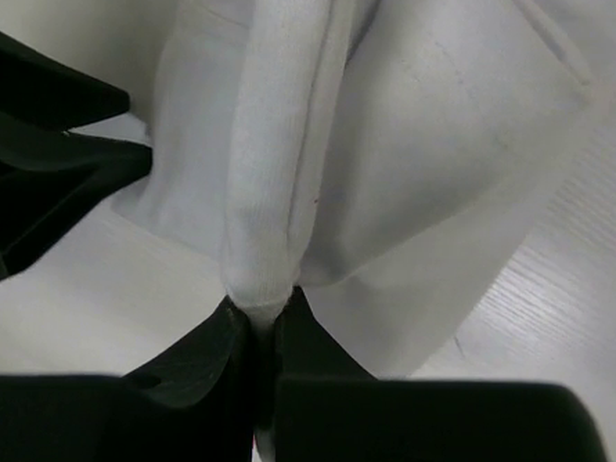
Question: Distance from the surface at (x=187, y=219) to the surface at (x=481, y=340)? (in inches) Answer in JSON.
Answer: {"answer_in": 5.9}

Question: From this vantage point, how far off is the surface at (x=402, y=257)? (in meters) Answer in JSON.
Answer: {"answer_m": 0.223}

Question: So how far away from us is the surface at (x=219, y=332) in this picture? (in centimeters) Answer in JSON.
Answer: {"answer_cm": 9.8}

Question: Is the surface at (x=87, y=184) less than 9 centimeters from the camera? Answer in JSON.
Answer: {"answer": false}

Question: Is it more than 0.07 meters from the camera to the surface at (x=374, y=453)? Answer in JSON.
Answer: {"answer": false}

